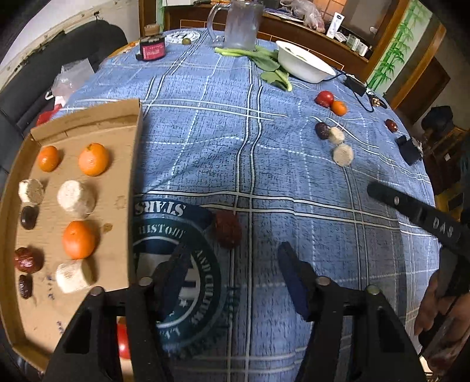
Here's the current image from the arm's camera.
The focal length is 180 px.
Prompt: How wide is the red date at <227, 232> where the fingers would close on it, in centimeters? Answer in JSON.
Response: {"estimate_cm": 2.4}

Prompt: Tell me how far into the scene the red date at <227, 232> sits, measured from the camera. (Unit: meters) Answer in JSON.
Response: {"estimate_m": 0.148}

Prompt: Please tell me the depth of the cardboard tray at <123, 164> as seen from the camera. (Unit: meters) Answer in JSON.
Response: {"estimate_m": 0.169}

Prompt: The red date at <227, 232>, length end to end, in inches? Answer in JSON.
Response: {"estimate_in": 1.3}

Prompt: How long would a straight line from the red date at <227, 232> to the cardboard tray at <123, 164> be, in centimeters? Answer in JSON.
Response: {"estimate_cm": 13.5}

